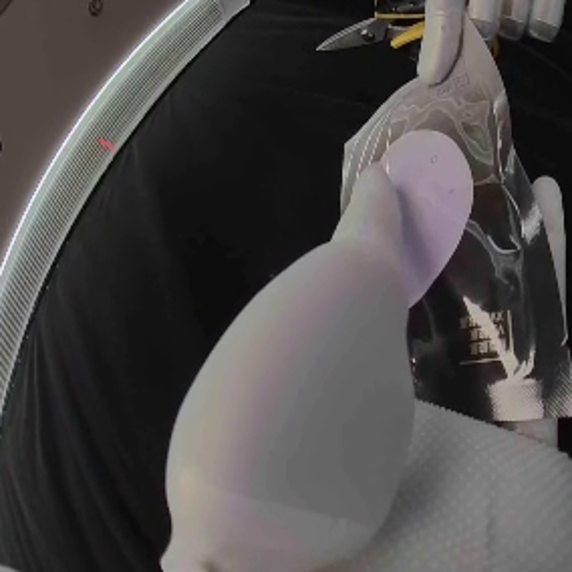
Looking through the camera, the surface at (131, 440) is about 26.9 inches away.
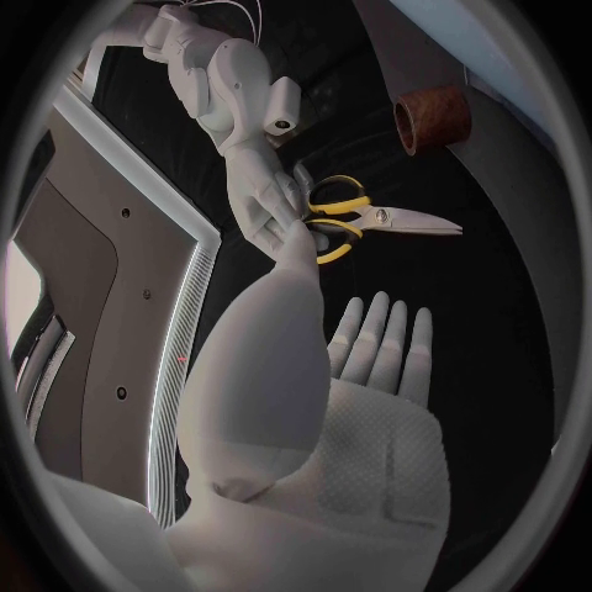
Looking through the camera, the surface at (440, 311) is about 15.4 inches away.
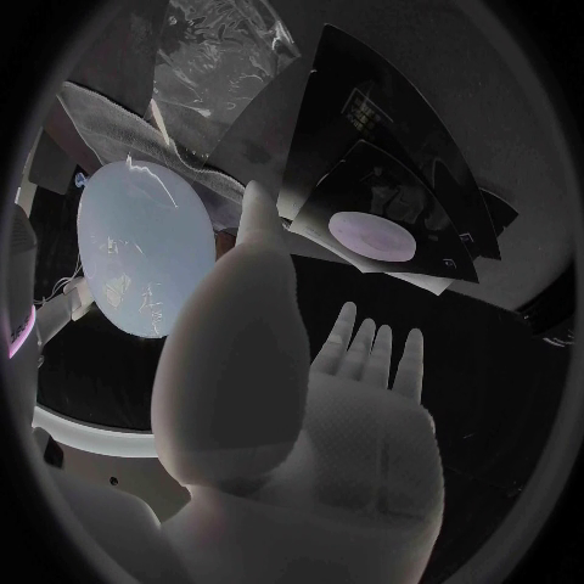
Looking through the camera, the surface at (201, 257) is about 7.2 inches away.
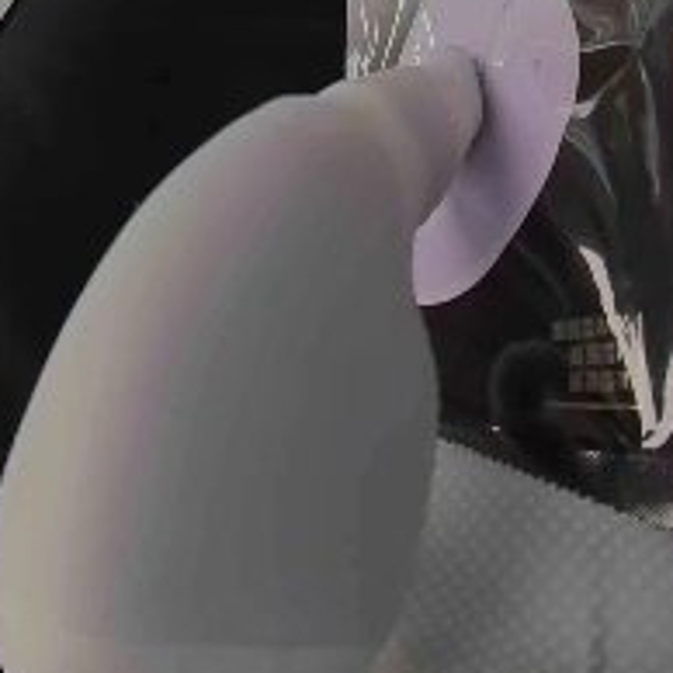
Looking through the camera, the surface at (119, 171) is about 29.9 inches away.
